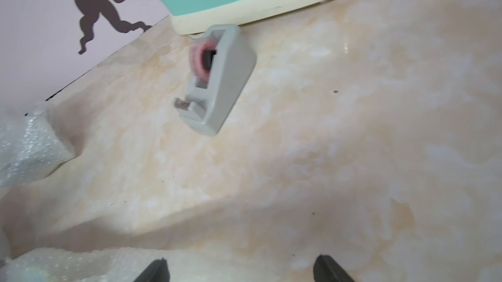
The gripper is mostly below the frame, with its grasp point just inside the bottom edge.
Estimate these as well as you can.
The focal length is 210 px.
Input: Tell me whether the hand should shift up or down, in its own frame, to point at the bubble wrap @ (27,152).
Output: down
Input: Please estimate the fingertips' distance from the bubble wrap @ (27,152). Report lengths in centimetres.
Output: 40.6 cm
